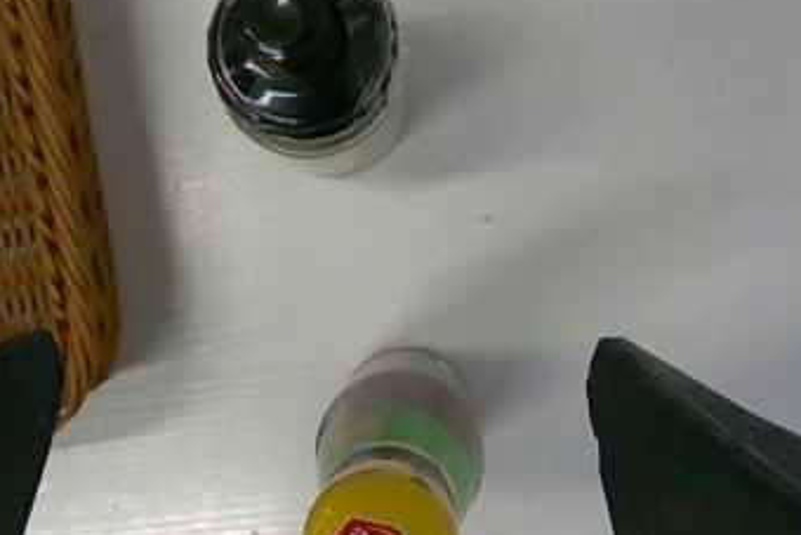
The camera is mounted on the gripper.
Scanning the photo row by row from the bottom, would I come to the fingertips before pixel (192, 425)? no
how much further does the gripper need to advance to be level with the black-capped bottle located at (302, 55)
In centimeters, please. 12.1
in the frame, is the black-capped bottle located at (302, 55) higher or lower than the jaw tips higher
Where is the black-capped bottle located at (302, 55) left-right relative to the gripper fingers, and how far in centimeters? 1.0 left
